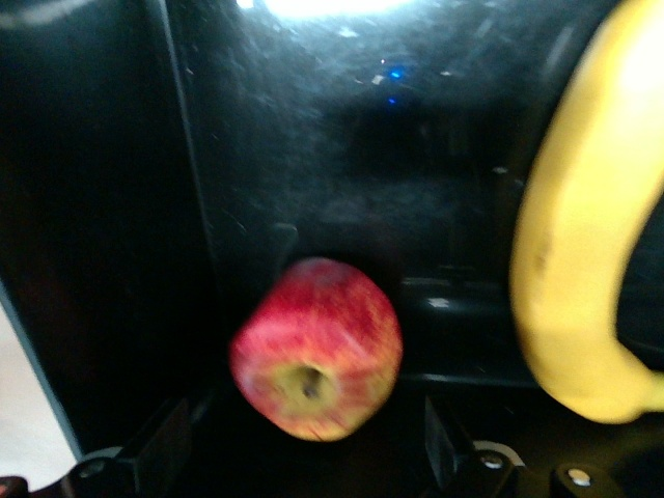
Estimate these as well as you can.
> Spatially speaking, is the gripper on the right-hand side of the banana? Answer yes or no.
no
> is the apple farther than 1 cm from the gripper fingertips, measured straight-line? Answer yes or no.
yes
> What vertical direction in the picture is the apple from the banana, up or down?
down
